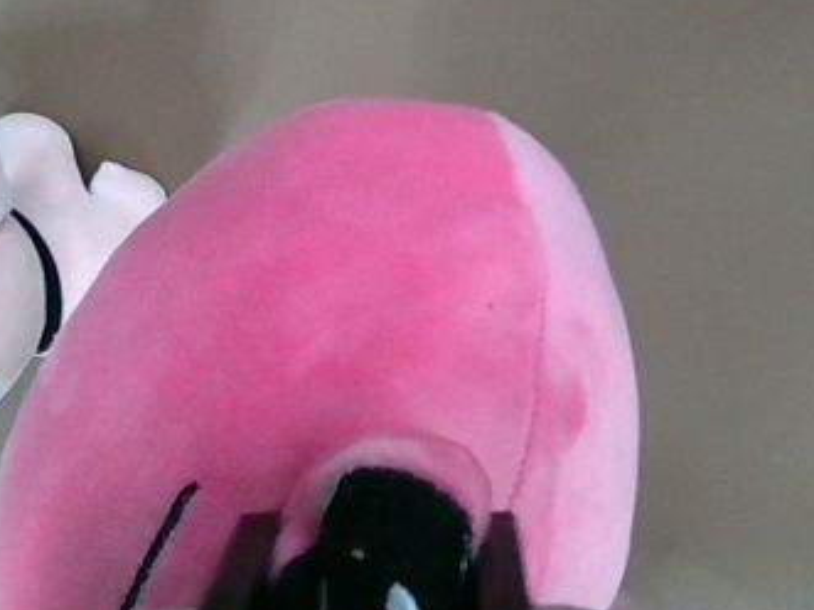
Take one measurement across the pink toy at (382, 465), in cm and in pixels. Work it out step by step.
Physical size ≈ 12.1 cm
Endpoints: (95, 280), (606, 609)
Apparent size = √((606 - 95)² + (609 - 280)²) = 608 px
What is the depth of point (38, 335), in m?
0.390
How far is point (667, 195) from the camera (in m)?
0.491
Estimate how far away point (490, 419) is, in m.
0.162
